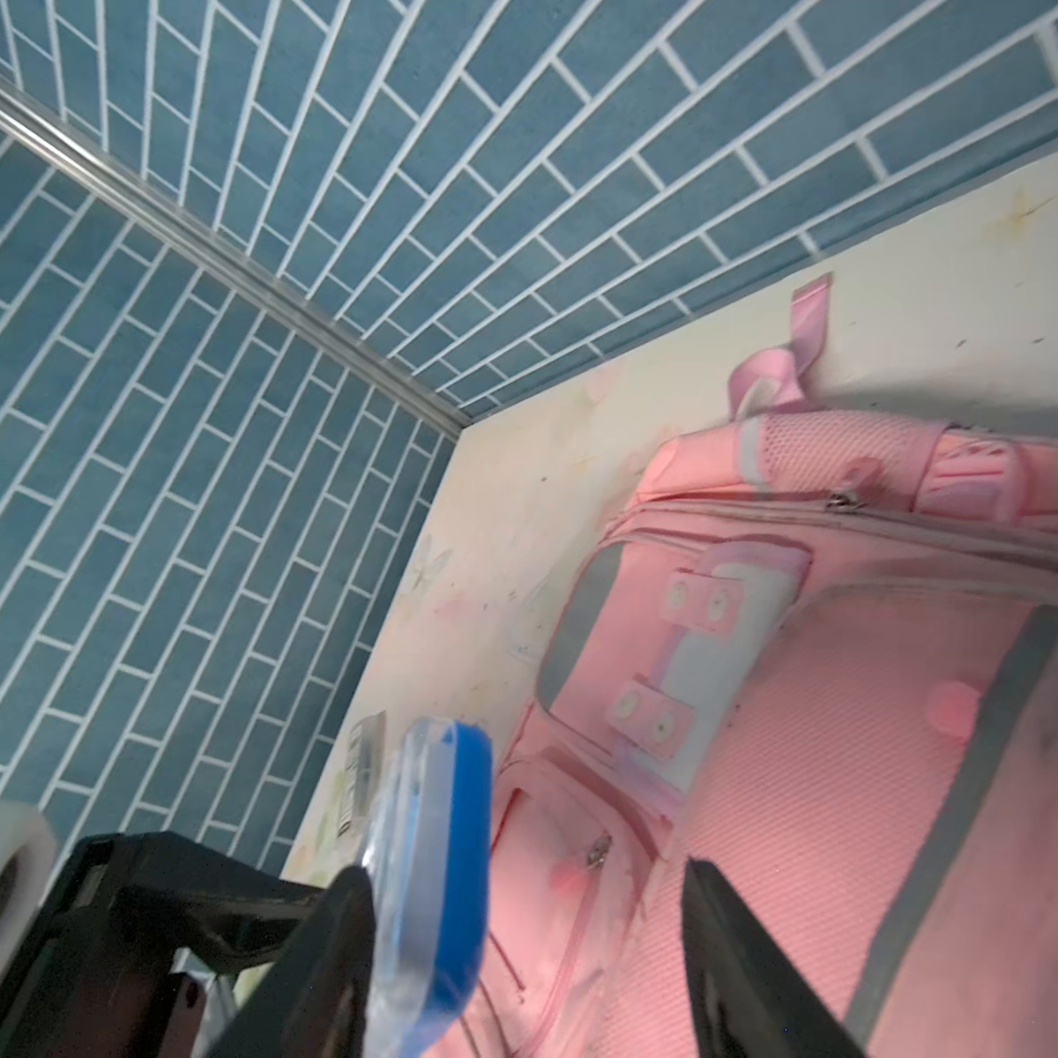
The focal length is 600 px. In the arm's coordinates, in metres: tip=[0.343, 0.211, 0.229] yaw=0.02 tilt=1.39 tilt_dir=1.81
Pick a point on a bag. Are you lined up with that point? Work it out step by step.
Bag: pixel (947, 674)
Spot straight below the gripper: (875, 1010)
Error right in the picture ~ 0.051 m
Error up in the picture ~ 0.070 m
Picture right, in the arm's axes = (cos(yaw), sin(yaw)) = (cos(0.02), sin(0.02)) = (1.000, 0.020)
Picture up, in the arm's axes = (-sin(yaw), cos(yaw)) = (-0.020, 1.000)
Move = error right * picture right + error up * picture up = 0.051 * (1.000, 0.020) + 0.070 * (-0.020, 1.000) = (0.050, 0.071) m
New position = tip + move = (0.343, 0.211) + (0.050, 0.071) = (0.393, 0.282) m
Length of the move = sqrt(0.050**2 + 0.071**2) = 0.087 m
Lined up (within 0.02 m)? 0.087 >= 0.02, so no
